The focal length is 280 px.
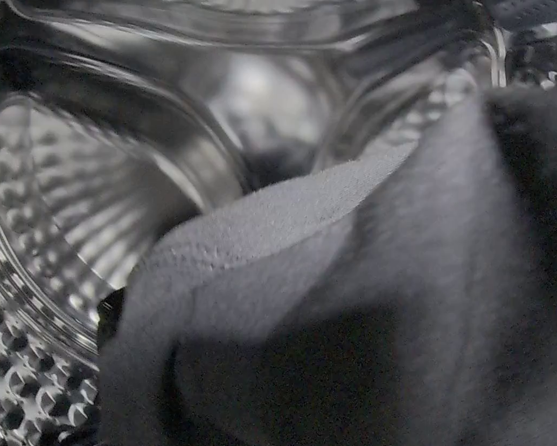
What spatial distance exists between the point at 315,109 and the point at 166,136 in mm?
94

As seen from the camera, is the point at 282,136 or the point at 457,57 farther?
the point at 457,57

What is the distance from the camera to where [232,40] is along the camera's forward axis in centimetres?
16.5

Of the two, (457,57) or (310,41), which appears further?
(457,57)

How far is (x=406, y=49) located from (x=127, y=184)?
22.5 centimetres

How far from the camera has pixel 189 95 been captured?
0.551 feet

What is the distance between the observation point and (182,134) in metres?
0.171

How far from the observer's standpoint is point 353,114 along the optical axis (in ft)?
0.600

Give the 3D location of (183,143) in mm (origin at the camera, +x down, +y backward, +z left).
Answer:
(-50, -172, 58)

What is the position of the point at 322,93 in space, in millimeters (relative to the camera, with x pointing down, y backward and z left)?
(-85, -177, -27)

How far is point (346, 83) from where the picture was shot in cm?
17.8

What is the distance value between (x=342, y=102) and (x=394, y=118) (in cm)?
5.3

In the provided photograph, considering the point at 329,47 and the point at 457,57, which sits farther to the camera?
the point at 457,57

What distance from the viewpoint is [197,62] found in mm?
165

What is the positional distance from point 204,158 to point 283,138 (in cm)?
5.0

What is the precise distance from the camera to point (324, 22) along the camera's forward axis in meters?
0.170

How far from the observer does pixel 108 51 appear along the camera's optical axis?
0.158m

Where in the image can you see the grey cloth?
[496, 351]
